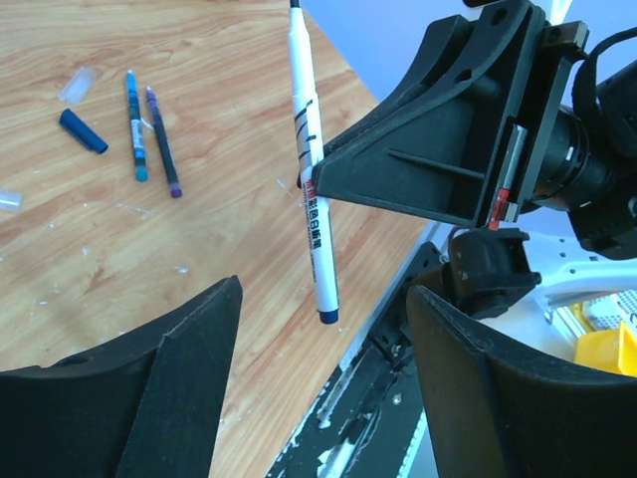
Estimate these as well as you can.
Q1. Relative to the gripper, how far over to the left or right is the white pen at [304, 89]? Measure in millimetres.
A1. Left by 8 mm.

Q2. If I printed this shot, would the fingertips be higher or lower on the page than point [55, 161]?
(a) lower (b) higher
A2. a

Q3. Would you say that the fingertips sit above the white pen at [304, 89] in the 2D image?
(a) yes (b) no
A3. b

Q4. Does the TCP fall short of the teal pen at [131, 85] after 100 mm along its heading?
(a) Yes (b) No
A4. a

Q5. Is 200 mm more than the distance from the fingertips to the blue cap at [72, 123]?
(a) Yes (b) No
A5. b

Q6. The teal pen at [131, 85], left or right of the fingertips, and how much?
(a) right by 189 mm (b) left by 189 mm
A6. b

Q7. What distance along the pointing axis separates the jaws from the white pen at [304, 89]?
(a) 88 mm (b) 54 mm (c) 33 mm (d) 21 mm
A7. b

